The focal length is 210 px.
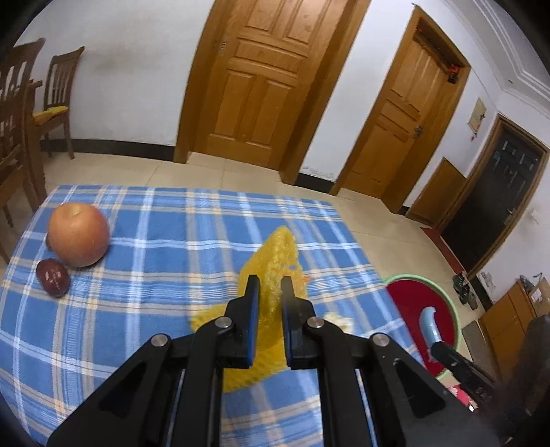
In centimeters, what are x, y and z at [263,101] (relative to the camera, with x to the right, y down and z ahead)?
(-7.5, -98.7, 144.4)

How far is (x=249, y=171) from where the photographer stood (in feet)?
5.511

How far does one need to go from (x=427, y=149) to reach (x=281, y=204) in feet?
7.229

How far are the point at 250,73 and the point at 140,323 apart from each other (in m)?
1.680

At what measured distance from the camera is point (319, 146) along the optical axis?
1.534m

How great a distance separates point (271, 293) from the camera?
114mm

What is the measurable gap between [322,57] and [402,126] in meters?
1.080

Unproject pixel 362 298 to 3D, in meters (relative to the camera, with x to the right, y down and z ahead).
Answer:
(0.123, 0.098, 0.261)

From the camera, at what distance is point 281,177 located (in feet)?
5.753

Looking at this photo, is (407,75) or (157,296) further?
(407,75)

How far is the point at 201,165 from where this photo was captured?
152.2 centimetres

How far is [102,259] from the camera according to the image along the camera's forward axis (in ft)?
0.584

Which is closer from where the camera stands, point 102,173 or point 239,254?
point 239,254

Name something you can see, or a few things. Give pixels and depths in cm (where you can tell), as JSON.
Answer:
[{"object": "red date", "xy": [51, 276]}, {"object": "yellow foam fruit net", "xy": [275, 262]}, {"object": "blue plaid tablecloth", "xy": [172, 233], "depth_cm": 24.4}, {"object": "apple", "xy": [77, 235]}]

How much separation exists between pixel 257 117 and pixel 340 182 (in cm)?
90.4

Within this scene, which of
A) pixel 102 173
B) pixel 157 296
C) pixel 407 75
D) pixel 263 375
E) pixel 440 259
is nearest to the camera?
pixel 263 375

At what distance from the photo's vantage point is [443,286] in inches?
55.04

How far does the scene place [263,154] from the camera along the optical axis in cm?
175.3
